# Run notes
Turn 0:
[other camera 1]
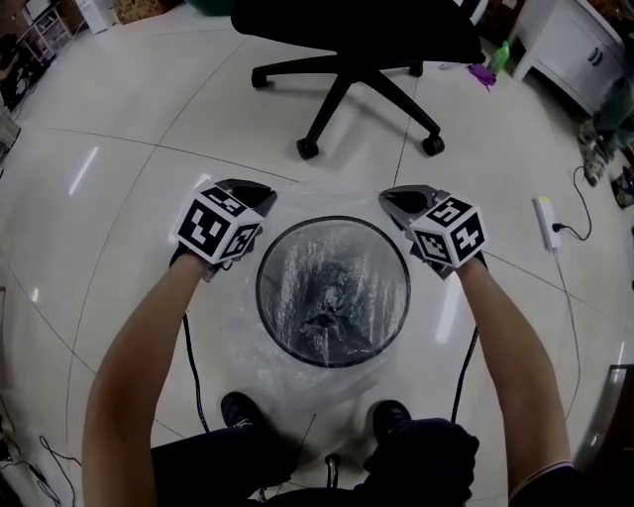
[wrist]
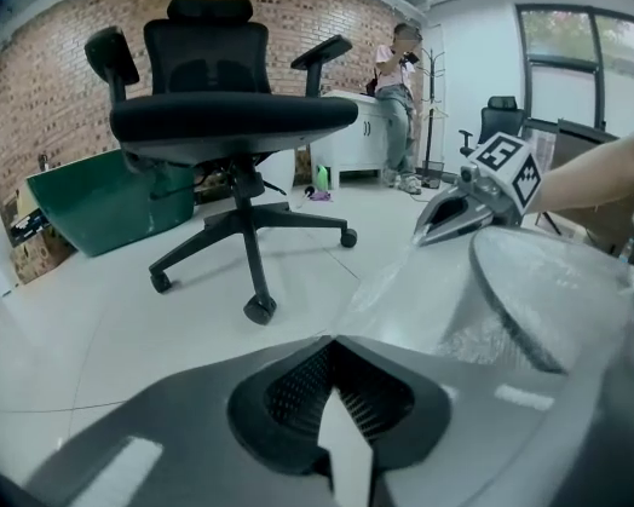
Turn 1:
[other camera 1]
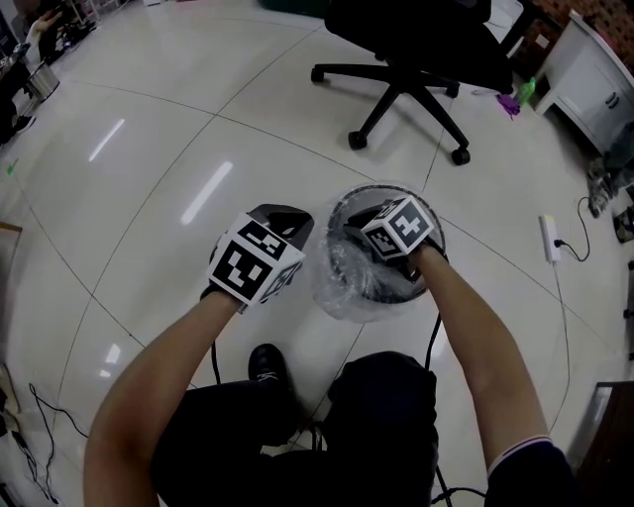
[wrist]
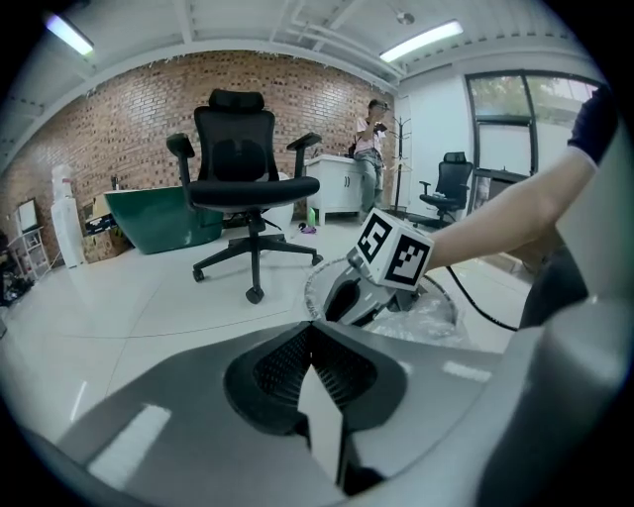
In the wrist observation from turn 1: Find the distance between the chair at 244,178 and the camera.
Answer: About 80 cm
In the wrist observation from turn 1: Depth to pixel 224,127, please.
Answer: About 65 cm
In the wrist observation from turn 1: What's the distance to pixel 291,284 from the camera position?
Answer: About 67 cm
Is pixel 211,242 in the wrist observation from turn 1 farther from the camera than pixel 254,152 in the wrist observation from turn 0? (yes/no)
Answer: Yes
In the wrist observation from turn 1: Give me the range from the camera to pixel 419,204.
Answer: About 212 cm
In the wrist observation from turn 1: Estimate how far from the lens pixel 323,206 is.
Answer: About 167 cm
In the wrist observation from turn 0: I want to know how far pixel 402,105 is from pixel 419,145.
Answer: About 124 cm
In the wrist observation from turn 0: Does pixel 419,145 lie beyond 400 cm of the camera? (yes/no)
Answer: No
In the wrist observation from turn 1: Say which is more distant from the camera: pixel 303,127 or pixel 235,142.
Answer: Pixel 303,127
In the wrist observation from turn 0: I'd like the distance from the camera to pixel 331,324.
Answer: About 38 cm
